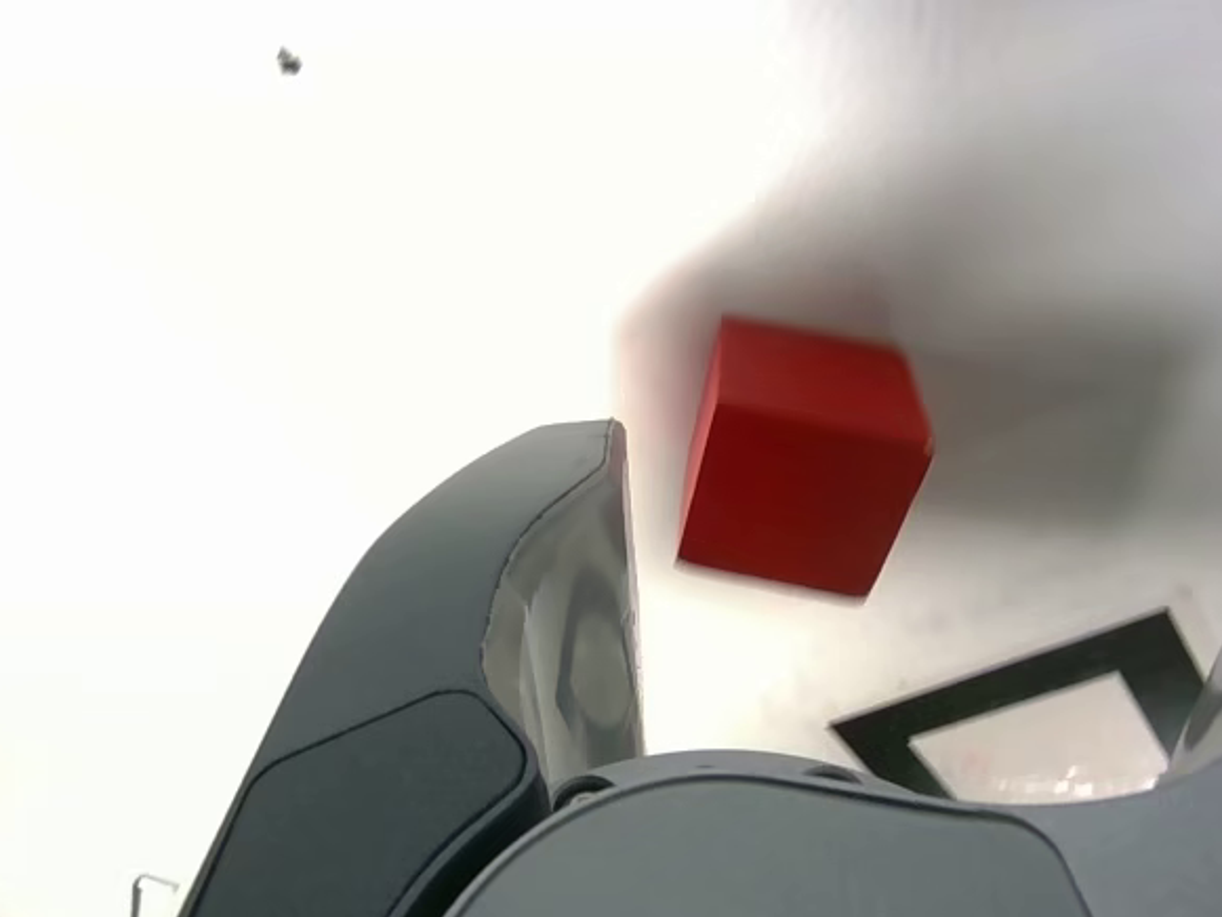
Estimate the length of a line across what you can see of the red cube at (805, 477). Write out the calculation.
Actual size ≈ 5.2 cm
Edges: (784, 580), (834, 337)
Size in pixels = √((834 - 784)² + (580 - 337)²) = 248 px
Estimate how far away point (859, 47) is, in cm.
14.3
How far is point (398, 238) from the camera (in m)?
0.176
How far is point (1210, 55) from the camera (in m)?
0.137
